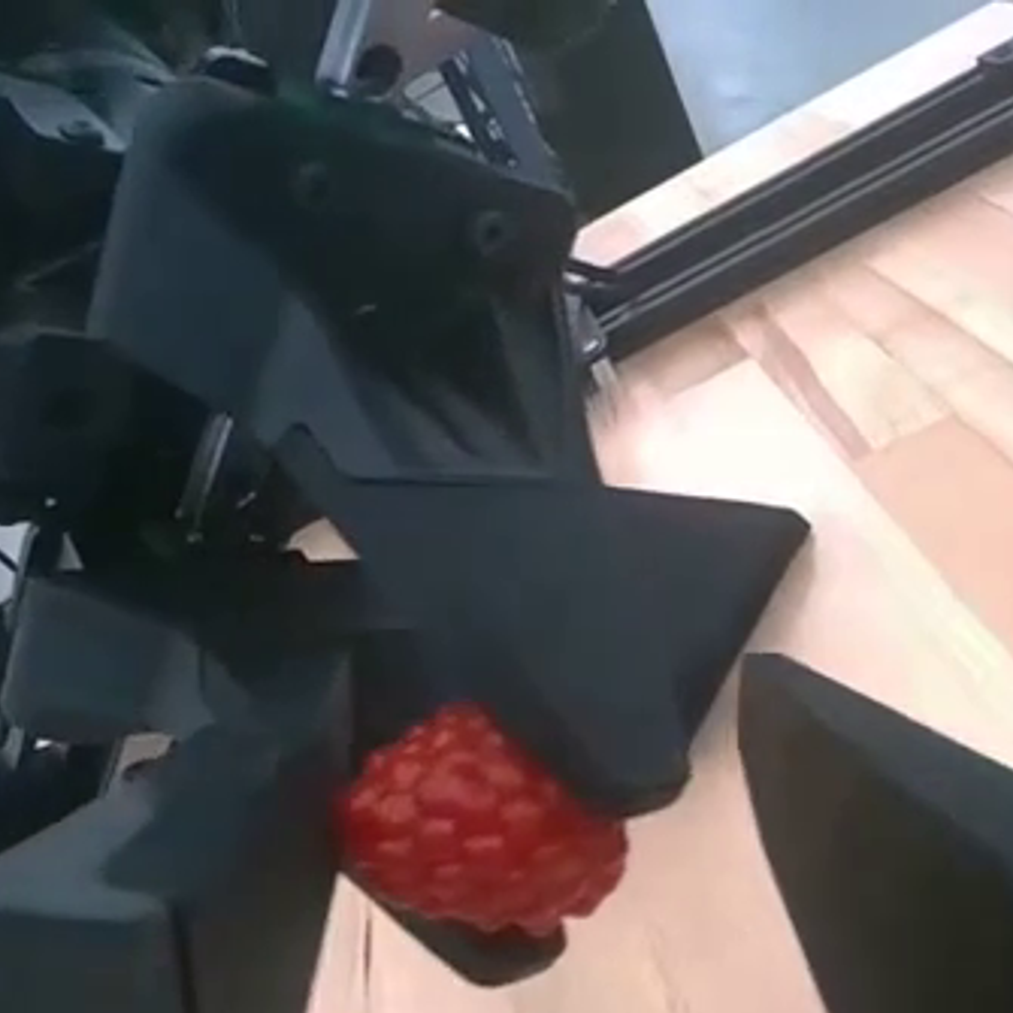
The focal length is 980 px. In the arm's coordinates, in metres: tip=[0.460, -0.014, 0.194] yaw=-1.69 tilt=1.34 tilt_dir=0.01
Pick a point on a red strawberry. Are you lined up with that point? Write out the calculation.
Red strawberry: at (476, 845)
Spot straight below the gripper: (564, 708)
Error right in the picture ≈ -0.007 m
Error up in the picture ≈ -0.021 m
Picture right, in the arm's axes = (cos(yaw), sin(yaw)) = (cos(-1.69), sin(-1.69)) = (-0.119, -0.993)
Picture up, in the arm's axes = (-sin(yaw), cos(yaw)) = (0.993, -0.119)
Move = error right × picture right + error up × picture up = -0.007 × (-0.119, -0.993) + (-0.021) × (0.993, -0.119) = (-0.020, 0.009) m
Target = tip + move = (0.460, -0.014) + (-0.020, 0.009) = (0.440, -0.005) m
Distance to move = √((-0.020)² + 0.009²) = 0.022 m
Lined up (within 0.02 m)? 0.022 ≥ 0.02, so no
